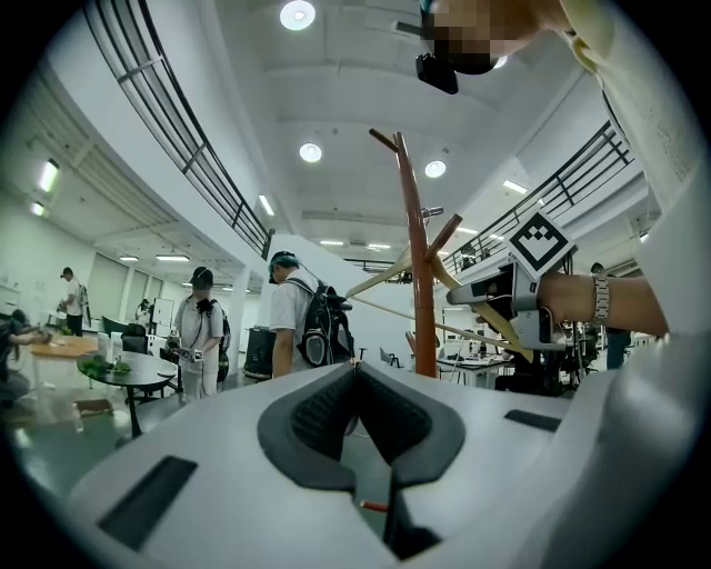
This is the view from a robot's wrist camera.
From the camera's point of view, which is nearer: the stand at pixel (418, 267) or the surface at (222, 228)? the stand at pixel (418, 267)
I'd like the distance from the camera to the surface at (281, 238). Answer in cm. 491.5 cm
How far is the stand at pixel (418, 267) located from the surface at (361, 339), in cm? 440.0 cm
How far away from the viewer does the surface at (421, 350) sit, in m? 0.243 m
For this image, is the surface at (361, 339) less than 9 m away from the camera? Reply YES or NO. YES
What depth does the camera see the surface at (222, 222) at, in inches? 102.8 in
